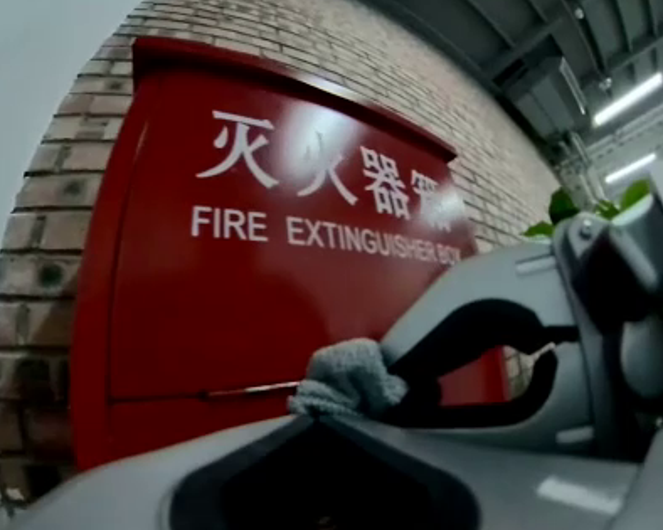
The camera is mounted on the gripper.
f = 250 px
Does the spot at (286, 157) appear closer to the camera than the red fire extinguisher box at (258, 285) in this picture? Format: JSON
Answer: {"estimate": false}
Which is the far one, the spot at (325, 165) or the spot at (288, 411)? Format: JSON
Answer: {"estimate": "spot at (325, 165)"}
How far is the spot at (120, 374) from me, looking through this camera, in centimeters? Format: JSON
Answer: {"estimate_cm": 7.7}
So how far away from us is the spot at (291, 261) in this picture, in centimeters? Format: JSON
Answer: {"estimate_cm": 13.9}
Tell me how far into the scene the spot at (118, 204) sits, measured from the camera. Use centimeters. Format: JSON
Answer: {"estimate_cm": 10.0}
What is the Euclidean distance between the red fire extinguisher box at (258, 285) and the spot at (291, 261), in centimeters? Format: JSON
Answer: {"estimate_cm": 2.4}
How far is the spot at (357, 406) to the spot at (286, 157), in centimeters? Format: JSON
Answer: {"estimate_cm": 15.4}
